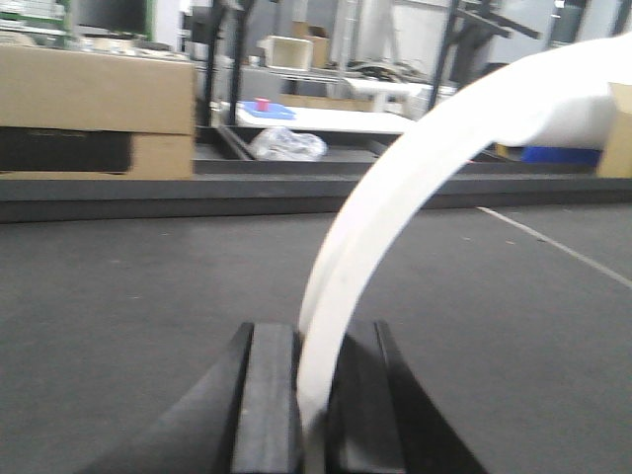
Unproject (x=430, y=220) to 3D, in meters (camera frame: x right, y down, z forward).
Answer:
(0.287, 0.014, 1.142)

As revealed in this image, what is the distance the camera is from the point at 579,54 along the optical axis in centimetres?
12.0

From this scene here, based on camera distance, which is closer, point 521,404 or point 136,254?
point 521,404

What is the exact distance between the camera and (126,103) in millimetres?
880

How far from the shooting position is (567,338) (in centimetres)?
73.5

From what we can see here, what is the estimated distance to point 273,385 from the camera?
0.313ft

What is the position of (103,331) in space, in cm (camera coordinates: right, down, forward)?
(-25.6, 14.6, 61.6)

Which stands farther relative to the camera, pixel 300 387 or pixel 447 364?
pixel 447 364

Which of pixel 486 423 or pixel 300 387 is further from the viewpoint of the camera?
pixel 486 423

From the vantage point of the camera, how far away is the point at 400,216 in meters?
0.104

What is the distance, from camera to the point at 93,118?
34.43 inches

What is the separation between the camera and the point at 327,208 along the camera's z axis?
1097 mm

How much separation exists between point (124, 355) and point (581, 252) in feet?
3.072

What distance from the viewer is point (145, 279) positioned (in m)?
0.742

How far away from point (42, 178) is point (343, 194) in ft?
1.948

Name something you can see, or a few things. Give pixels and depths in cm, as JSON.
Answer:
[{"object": "dark grey table", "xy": [119, 297], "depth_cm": 69.1}, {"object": "raised dark rail", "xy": [198, 189], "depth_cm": 92.8}]

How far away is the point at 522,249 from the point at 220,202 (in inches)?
25.22

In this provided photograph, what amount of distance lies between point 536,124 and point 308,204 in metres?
0.966
